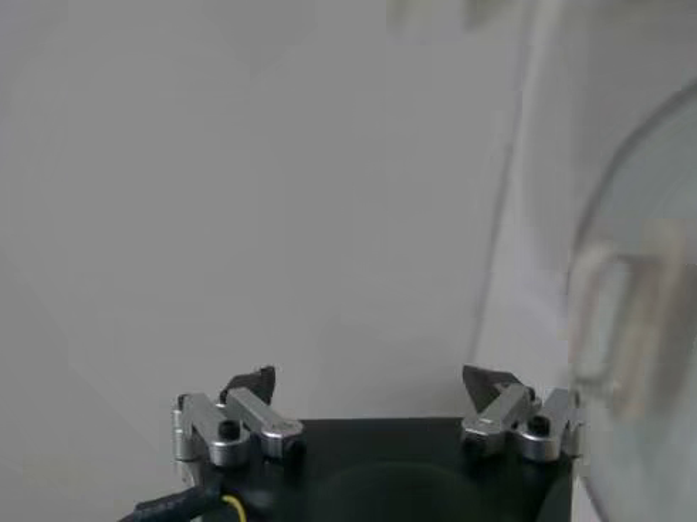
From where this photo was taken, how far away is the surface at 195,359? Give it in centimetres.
The surface at 195,359 sits about 69.2 cm away.
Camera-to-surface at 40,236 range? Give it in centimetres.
Roughly 65.9 cm from the viewpoint.
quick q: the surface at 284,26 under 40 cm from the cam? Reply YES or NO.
NO
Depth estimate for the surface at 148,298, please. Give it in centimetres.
Estimated at 67.4 cm.
